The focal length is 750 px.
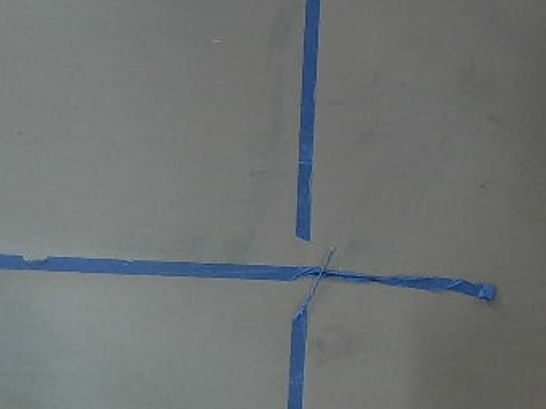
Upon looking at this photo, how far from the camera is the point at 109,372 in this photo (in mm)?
510

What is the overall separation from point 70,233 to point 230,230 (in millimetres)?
108

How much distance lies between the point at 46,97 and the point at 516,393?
0.382 meters

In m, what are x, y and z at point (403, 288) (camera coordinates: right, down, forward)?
(0.090, 0.058, 0.515)

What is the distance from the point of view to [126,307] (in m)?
0.512

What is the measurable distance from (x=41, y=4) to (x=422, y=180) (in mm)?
289

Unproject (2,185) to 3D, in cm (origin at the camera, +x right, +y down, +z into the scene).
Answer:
(-18.4, -1.3, 51.5)

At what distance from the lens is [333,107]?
521mm

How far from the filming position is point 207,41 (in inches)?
20.54

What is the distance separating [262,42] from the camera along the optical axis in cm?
52.2

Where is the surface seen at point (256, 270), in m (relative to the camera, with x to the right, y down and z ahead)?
(-0.012, 0.046, 0.515)

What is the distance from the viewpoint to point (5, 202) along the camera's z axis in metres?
0.515

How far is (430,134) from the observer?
20.51 inches

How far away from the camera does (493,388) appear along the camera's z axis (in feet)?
1.682

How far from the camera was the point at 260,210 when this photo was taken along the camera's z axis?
1.695 ft

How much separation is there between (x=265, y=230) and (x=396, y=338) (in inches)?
4.61

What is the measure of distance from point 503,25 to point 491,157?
0.094 metres

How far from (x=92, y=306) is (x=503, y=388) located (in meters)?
0.287
